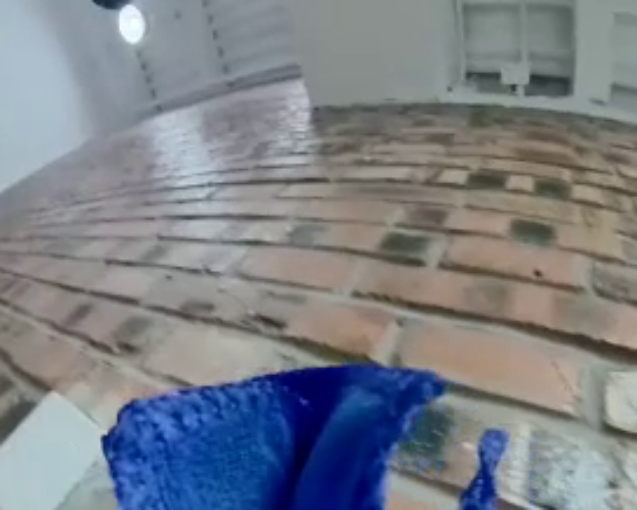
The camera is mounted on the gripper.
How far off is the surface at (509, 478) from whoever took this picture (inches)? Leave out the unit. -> 5
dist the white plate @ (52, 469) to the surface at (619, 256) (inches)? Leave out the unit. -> 18
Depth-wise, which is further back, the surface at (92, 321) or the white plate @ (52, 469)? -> surface at (92, 321)
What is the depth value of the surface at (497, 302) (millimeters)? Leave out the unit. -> 234
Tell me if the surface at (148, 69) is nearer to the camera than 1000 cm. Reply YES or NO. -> YES
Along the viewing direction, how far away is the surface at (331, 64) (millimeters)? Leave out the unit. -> 1038
